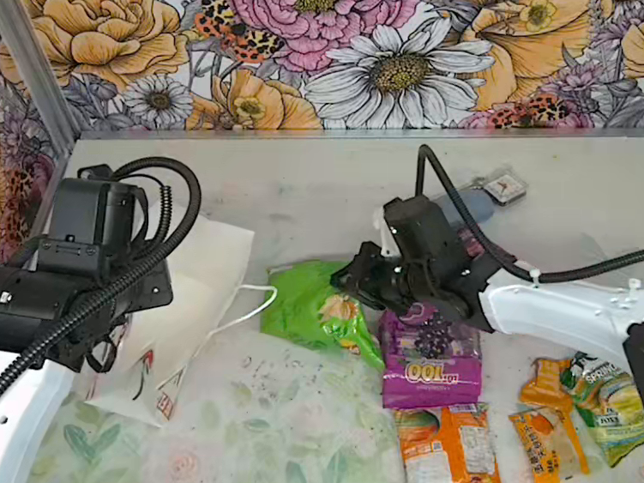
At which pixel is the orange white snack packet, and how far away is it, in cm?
(450, 459), 81.5 cm
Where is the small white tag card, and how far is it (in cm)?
(503, 189), 112.5 cm
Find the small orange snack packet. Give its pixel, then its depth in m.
(548, 434), 0.862 m
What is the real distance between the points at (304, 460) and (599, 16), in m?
0.833
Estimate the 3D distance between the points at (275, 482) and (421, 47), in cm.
72.1
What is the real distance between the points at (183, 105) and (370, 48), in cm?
36.6
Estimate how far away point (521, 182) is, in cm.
113.1
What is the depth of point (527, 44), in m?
1.122
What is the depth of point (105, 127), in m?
1.248
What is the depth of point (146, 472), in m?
0.842
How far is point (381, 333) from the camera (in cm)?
91.1
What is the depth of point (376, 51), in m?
1.127
